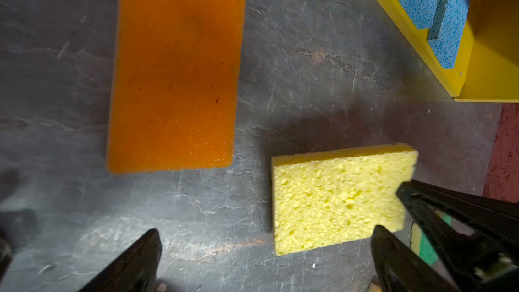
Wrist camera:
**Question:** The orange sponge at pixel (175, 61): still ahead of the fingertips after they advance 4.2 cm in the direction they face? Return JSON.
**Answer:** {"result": true}

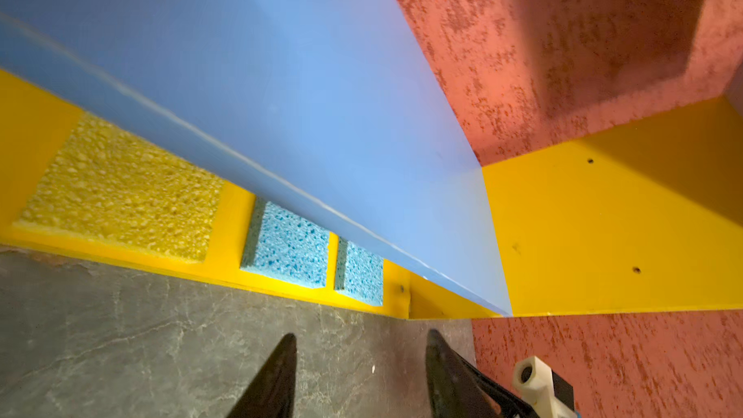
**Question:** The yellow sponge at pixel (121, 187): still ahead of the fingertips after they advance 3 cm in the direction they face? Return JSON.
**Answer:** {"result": true}

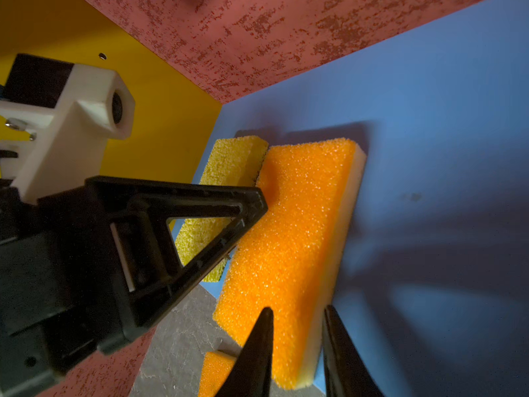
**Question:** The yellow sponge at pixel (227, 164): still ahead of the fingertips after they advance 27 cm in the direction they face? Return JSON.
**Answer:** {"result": false}

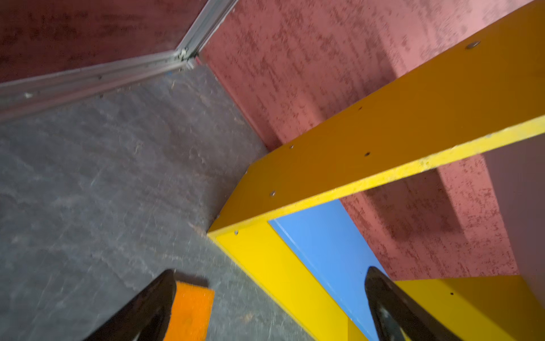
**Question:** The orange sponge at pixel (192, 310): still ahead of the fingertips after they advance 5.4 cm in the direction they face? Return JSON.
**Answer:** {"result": true}

